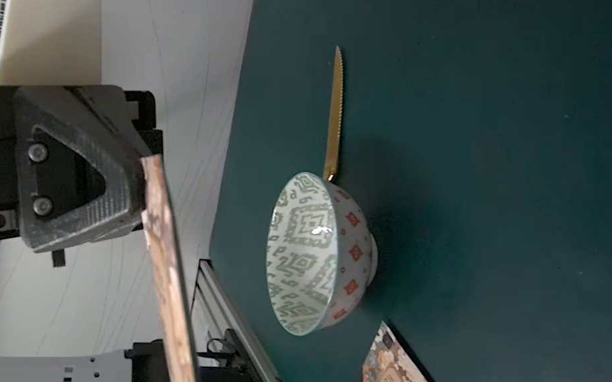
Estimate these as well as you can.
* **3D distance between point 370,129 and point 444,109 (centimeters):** 7.3
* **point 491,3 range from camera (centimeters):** 30.6
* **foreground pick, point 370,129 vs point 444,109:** point 444,109
